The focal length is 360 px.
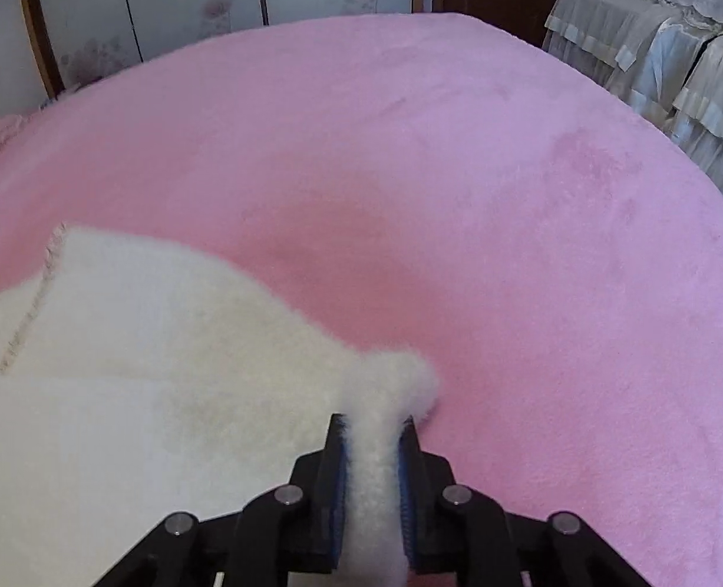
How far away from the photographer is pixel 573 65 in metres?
1.014

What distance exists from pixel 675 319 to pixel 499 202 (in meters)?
0.125

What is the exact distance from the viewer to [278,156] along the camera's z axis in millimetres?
254

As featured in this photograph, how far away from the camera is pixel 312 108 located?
1.039 ft

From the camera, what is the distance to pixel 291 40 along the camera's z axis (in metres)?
0.633

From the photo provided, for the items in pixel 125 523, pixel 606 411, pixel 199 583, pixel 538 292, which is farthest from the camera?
pixel 538 292

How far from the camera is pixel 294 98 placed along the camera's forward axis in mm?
346

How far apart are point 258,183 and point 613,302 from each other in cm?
22.6

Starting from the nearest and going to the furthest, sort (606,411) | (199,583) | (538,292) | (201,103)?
(199,583), (606,411), (538,292), (201,103)

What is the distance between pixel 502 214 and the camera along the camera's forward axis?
0.635ft

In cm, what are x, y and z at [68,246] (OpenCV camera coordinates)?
(-19.5, -3.7, 18.1)

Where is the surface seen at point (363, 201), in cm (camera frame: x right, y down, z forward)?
(0.1, -5.4, 20.7)

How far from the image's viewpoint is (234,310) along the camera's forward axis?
149 millimetres

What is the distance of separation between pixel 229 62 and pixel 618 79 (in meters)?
1.074

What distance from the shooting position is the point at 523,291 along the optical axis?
157mm

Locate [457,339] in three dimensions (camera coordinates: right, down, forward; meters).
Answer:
(0.039, 0.019, 0.144)

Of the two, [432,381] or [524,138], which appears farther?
[524,138]

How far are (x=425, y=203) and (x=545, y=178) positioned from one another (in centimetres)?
9.7

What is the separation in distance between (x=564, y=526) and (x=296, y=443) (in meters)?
0.087

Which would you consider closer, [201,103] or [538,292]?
[538,292]

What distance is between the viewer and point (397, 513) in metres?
0.092

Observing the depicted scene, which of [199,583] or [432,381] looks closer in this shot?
[199,583]

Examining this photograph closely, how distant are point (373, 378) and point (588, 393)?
0.293 ft
